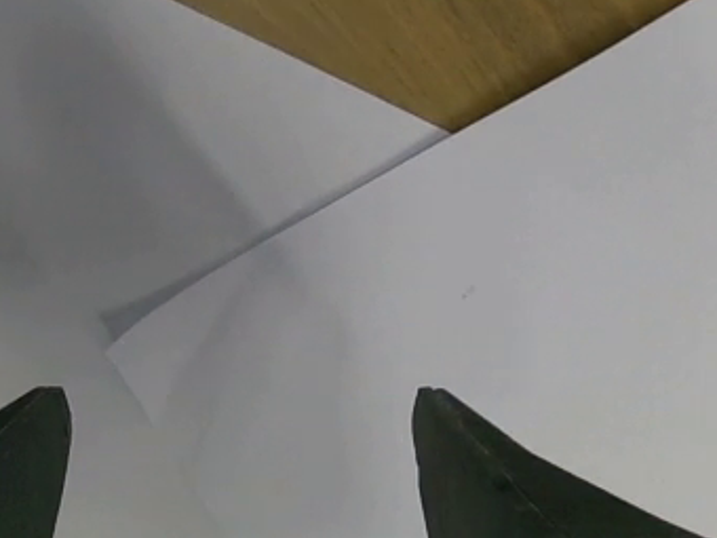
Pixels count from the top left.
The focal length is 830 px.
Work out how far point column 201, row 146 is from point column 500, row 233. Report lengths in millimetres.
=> Approximately 74 mm
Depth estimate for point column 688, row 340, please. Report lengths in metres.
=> Approximately 0.227 m
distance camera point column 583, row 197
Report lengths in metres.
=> Approximately 0.206 m
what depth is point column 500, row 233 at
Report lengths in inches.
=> Approximately 7.9 in
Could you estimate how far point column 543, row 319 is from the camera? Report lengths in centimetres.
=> Approximately 21.0 cm
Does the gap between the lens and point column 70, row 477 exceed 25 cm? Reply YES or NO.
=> NO
